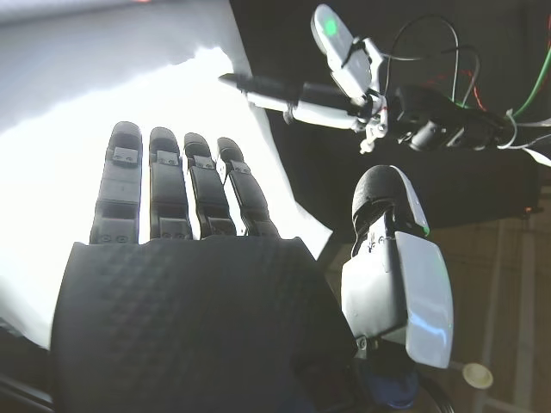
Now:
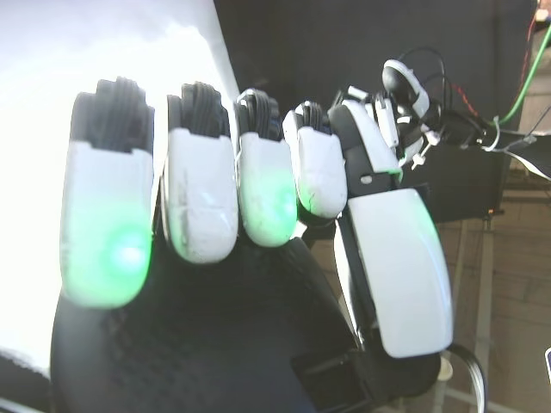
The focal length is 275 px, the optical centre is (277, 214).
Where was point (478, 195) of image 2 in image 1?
[513, 194]
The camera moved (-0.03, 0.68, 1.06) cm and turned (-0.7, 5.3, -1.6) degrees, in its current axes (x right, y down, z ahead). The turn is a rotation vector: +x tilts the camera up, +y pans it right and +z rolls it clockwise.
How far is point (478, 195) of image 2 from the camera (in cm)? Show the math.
Same point in image 1: (513, 194)
Lens distortion: too large to triangulate
Estimated depth ≈ 102.1 cm
